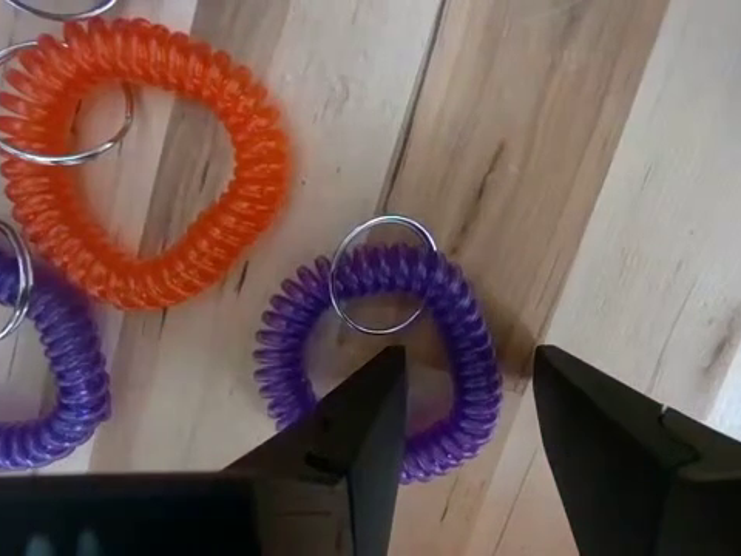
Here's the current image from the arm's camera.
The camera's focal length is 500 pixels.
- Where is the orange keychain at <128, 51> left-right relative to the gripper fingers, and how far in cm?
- 6.4 cm to the left
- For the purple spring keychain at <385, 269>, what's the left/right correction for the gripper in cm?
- 1.9 cm to the left
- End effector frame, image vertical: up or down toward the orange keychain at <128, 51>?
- Up
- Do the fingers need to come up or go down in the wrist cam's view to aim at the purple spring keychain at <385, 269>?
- Up
